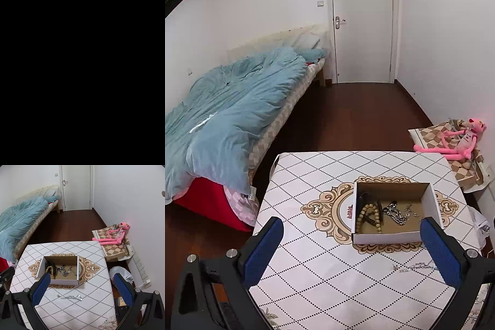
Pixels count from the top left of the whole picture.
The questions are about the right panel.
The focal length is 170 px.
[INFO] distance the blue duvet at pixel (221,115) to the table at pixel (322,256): 0.570 metres
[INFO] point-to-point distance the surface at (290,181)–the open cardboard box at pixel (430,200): 0.374 metres
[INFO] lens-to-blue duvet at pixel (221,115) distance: 0.505 metres
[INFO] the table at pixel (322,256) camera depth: 0.316 metres
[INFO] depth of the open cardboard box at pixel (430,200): 0.317 metres
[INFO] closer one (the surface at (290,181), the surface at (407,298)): the surface at (407,298)
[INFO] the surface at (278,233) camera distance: 0.103 metres
